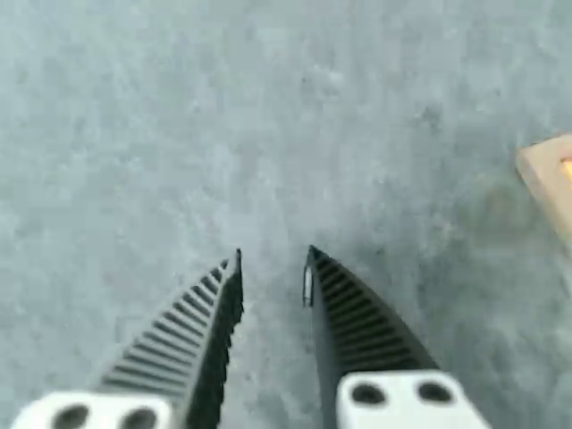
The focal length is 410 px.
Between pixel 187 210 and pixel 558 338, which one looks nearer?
pixel 558 338

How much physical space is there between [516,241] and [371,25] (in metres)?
0.12

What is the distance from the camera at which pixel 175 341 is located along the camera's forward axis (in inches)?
3.51

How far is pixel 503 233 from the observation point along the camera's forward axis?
0.15 m

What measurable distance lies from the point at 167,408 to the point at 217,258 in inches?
3.73

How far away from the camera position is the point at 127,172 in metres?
0.18

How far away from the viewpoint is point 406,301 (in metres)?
0.15

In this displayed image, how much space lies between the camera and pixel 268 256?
15.9 centimetres

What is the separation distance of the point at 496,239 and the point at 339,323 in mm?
88

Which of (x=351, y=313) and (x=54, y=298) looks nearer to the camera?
(x=351, y=313)

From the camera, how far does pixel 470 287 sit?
0.15m

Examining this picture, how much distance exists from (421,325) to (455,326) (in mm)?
11

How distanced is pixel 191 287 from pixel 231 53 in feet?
0.45

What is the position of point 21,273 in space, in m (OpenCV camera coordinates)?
(-0.110, 0.027, 0.176)

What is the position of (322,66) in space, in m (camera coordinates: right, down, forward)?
(0.021, -0.067, 0.191)

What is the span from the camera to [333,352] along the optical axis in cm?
8.8

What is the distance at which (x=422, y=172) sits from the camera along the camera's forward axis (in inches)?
6.49

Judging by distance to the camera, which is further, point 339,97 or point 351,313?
point 339,97

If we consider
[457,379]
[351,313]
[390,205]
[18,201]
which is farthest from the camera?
[18,201]

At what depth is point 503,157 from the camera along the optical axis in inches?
6.38

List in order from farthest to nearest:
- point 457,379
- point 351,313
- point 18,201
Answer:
1. point 18,201
2. point 457,379
3. point 351,313

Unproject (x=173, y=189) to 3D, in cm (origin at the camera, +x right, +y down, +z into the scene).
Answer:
(-4.5, -0.9, 17.8)

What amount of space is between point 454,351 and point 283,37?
0.520ft
